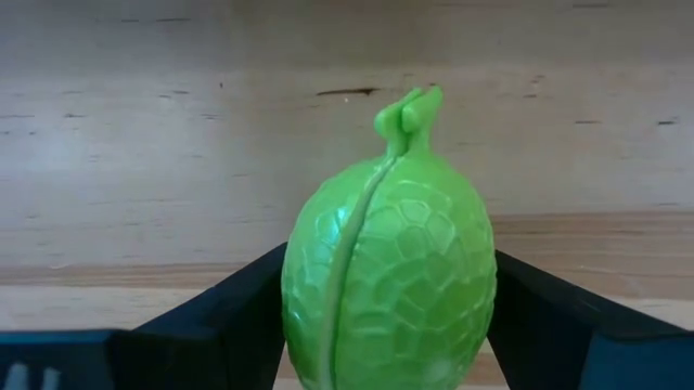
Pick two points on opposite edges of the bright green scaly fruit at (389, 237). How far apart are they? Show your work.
Actual span: about 4.6 cm
Opposite edges: (290, 237), (492, 237)
Span in pixels = 492 - 290 = 202 px
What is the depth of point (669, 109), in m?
0.096
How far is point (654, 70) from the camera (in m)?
0.093
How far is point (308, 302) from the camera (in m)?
0.072
